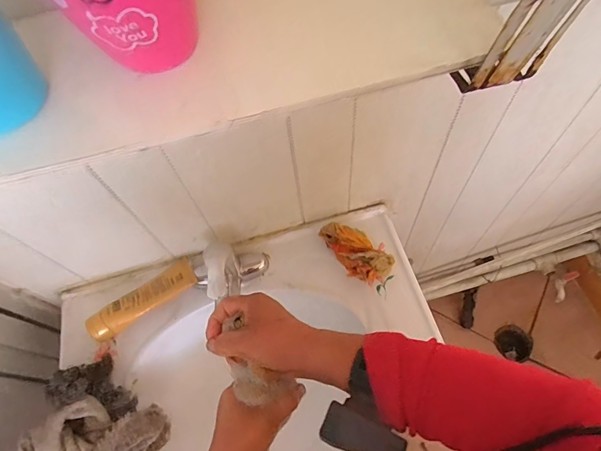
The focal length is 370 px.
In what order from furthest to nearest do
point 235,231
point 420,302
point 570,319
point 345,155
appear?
point 570,319
point 235,231
point 420,302
point 345,155

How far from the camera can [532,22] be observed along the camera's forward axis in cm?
20.7

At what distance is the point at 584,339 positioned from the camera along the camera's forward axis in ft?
4.329

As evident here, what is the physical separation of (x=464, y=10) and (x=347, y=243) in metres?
0.413

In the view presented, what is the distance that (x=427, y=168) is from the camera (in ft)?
2.081

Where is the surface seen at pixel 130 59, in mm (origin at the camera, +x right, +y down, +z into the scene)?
(-105, -102, 233)

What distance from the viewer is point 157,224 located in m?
0.581

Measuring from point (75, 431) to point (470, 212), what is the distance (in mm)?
855

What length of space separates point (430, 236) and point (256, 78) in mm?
715

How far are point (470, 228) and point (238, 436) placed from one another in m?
0.811

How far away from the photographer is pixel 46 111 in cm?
26.9

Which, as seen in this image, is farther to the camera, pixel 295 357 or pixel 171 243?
pixel 171 243

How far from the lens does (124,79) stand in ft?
0.944

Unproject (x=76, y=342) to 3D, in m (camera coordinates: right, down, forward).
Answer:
(-0.382, 0.200, 0.651)

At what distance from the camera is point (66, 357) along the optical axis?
2.104ft

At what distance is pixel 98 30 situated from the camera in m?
0.210

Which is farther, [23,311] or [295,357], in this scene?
[23,311]

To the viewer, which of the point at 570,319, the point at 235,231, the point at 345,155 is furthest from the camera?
the point at 570,319

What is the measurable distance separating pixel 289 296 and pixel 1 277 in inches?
17.62

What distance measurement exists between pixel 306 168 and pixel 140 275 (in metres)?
0.379

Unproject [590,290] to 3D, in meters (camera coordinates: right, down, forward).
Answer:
(1.034, 0.231, 1.281)

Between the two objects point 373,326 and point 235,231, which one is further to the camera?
point 235,231

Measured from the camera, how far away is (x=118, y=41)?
21.7 centimetres
